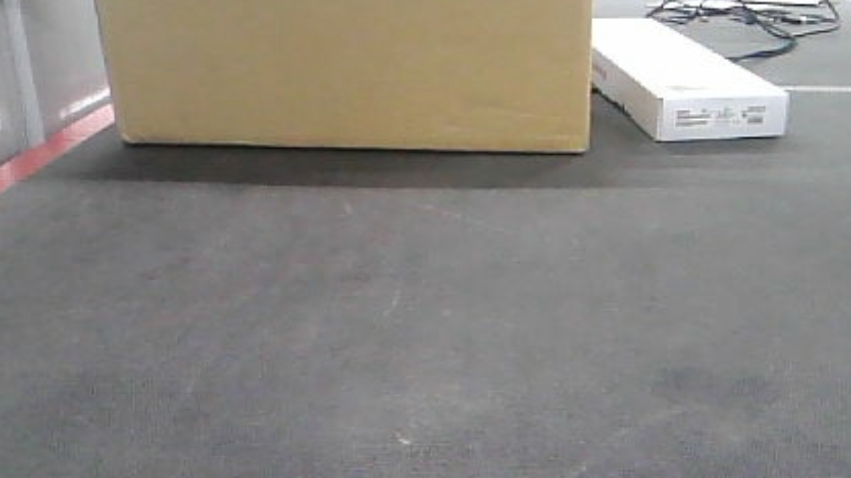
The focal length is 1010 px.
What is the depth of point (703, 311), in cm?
63.0
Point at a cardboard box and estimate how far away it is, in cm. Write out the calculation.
Pixel: (335, 11)
Edge pixels: (96, 13), (590, 13)
Size in the image = 590 - 96 = 494 px
Real size ≈ 44.8 cm
Distance from the camera = focal length · real size / size in the image = 1010 · 44.8 / 494 = 91.6 cm
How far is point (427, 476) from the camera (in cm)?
45.1
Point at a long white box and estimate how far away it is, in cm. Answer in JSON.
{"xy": [690, 80], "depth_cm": 109.2}
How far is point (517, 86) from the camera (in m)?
0.95
